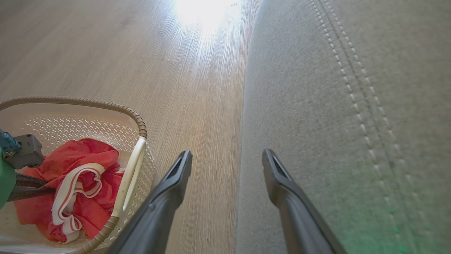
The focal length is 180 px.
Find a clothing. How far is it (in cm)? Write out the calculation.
Location: (86, 155)
Opposite edges: (52, 240), (83, 139)
Size in pixels = √((83 - 52)² + (240 - 139)²) = 106 px
Real size ≈ 16.7 cm
Distance from the camera = focal length × real size / size in pixels = 180 × 16.7 / 106 = 28.4 cm
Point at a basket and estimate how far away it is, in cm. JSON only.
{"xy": [61, 119], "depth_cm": 29.4}
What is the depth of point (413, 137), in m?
0.065
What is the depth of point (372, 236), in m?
0.066
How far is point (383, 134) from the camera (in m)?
0.072
